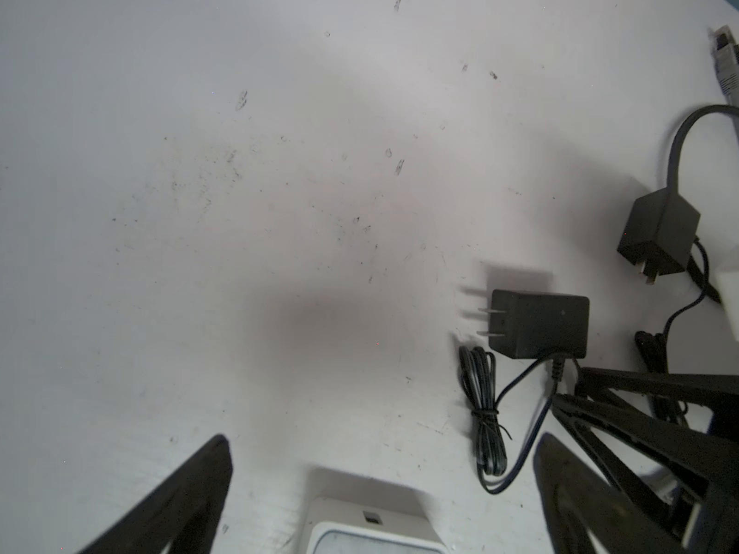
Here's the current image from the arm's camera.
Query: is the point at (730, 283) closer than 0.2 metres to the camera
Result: Yes.
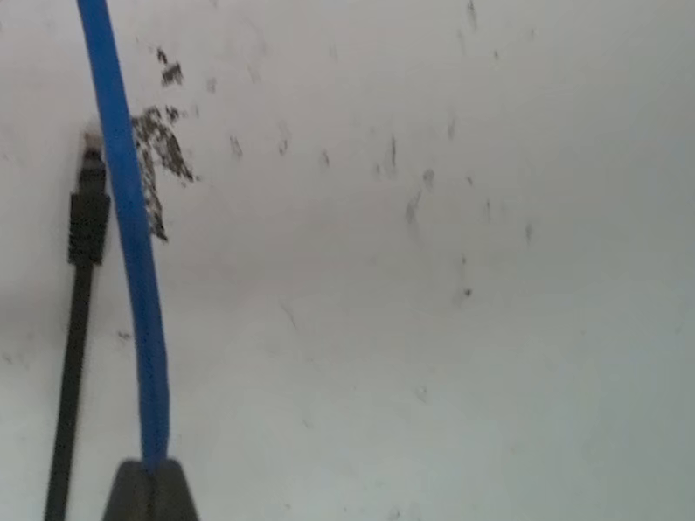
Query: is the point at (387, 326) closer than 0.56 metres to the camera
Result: Yes.
